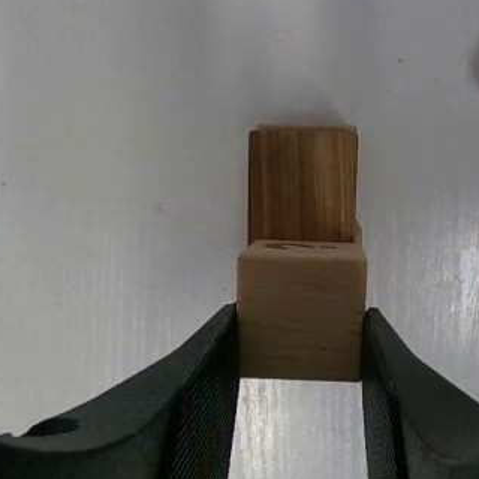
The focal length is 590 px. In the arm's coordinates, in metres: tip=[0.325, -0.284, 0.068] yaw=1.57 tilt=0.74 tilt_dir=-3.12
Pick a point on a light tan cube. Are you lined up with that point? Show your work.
Light tan cube: pixel (300, 288)
Going straight down, the gripper lands at: (300, 318)
Offset right in the picture: about 0.001 m
Offset up in the picture: about 0.011 m
Picture right, in the arm's axes = (cos(yaw), sin(yaw)) = (cos(1.57), sin(1.57)) = (0.001, 1.000)
Picture up, in the arm's axes = (-sin(yaw), cos(yaw)) = (-1.000, 0.001)
Move = offset right * picture right + offset up * picture up = 0.001 * (0.001, 1.000) + 0.011 * (-1.000, 0.001) = (-0.011, 0.001) m
New position = tip + move = (0.325, -0.284) + (-0.011, 0.001) = (0.314, -0.283) m
Distance to move = sqrt((-0.011)^2 + 0.001^2) = 0.011 m
Lined up (within 0.02 m)? 0.011 < 0.02, so yes
